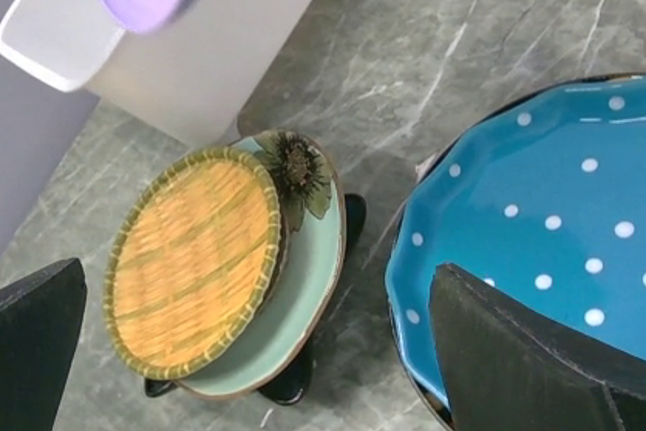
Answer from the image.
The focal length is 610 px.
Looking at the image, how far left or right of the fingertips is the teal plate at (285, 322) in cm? right by 1.2 centimeters
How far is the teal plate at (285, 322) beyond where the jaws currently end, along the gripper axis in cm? 10.8 centimeters
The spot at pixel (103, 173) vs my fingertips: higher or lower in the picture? higher
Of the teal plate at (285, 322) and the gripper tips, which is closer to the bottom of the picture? the teal plate at (285, 322)
